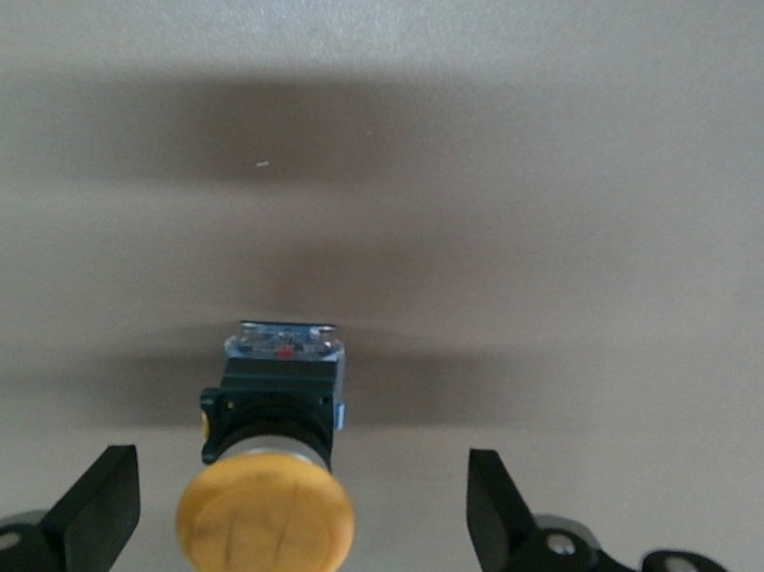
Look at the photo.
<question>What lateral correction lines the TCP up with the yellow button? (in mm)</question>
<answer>Roughly 6 millimetres to the left.</answer>
